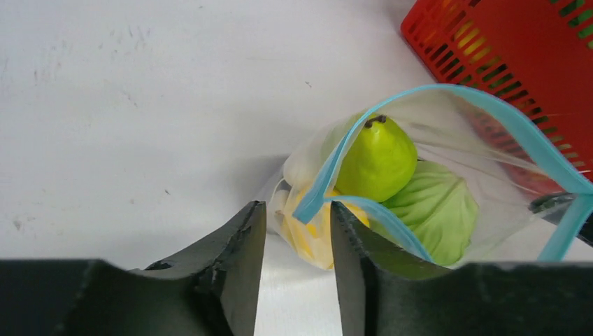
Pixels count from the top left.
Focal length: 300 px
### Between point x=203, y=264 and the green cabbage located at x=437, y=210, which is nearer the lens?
point x=203, y=264

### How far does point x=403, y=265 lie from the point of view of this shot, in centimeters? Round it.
roughly 7 cm

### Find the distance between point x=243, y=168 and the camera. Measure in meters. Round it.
roughly 0.37 m

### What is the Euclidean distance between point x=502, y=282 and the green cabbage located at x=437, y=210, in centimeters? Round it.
roughly 25 cm

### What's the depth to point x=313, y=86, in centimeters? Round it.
roughly 43 cm

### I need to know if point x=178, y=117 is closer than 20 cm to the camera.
no

